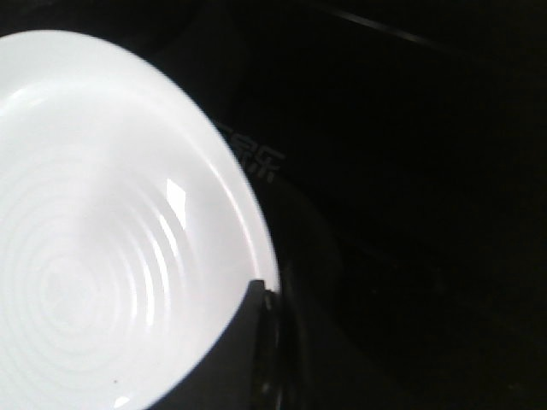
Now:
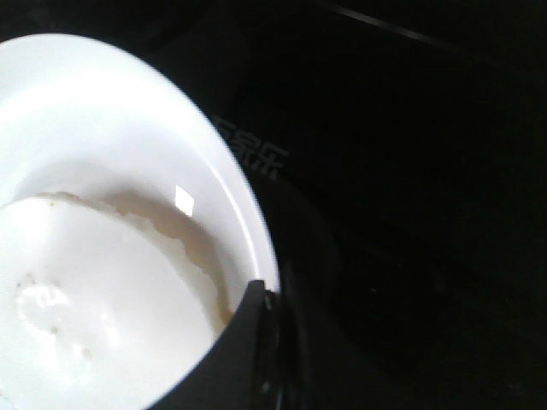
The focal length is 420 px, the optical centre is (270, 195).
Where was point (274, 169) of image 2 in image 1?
[271, 172]
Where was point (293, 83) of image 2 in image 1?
[289, 87]
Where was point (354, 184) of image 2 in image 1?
[349, 187]
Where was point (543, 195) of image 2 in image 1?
[534, 197]
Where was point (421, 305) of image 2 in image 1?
[415, 306]
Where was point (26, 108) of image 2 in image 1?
[25, 113]
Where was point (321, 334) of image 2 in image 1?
on the gripper
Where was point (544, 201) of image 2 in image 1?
[535, 203]
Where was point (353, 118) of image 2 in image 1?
[348, 121]
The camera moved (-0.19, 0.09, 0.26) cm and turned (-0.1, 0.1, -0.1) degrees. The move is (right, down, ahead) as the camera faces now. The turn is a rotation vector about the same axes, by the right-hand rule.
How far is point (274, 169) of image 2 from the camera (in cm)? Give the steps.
Match in image 1: (271, 172)
Lens distortion: small
With the camera's turn undone = (271, 172) rotated by (0.1, -0.1, 0.1) degrees = (270, 171)
Parallax in x = 270 - 274 = -4 px, too small to triangulate
Depth ≈ 19.5 cm
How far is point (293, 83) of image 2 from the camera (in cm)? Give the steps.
Match in image 1: (289, 87)
Lens distortion: small
With the camera's turn undone = (289, 87) rotated by (0.1, -0.1, 0.1) degrees = (288, 86)
Parallax in x = 288 - 293 = -5 px, too small to triangulate
Depth ≈ 20.1 cm
